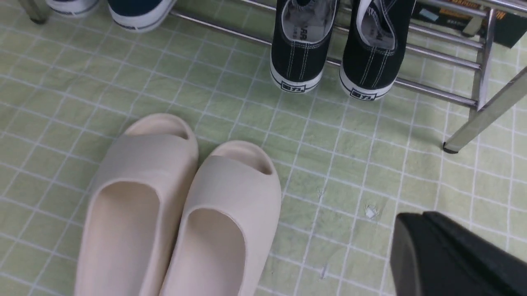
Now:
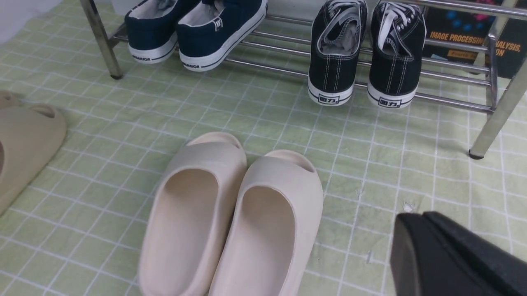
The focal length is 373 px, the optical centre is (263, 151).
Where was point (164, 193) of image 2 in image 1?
[98, 204]
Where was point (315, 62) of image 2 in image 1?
[278, 43]
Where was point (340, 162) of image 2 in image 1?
[303, 153]
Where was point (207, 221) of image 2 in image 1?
[150, 237]
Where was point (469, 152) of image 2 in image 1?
[444, 145]
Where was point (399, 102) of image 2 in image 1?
[374, 95]
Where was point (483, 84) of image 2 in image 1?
[472, 66]
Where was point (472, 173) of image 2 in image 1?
[443, 172]
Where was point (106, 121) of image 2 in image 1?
[29, 88]
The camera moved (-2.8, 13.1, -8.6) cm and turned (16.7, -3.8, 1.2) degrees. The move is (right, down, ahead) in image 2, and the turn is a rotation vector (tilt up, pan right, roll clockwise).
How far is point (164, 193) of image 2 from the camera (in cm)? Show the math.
In image 1: (98, 204)
Lens distortion: small
Without the rotation = (98, 204) rotated by (-16.7, 3.8, -1.2) degrees = (116, 324)
Shift in y = 324 − 193 = 131 px
Pixels from centre = 324 − 151 = 173 px
Depth = (focal length × move down − pixels from centre × move ahead) ÷ shift = (373 × 13.1 − 173 × (-8.6)) ÷ 131 = (4886.3 − (-1487.8)) ÷ 131 = 6374.1 ÷ 131 = 48.7 cm
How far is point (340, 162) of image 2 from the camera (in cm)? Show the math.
In image 1: (303, 153)
Lens distortion: small
Without the rotation = (303, 153) rotated by (-16.7, 3.8, -1.2) degrees = (332, 265)
Shift in y = 265 − 162 = 103 px
Pixels from centre = 265 − 151 = 114 px
Depth = (focal length × move down − pixels from centre × move ahead) ÷ shift = (373 × 13.1 − 114 × (-8.6)) ÷ 103 = (4886.3 − (-980.4)) ÷ 103 = 5866.7 ÷ 103 = 57.0 cm
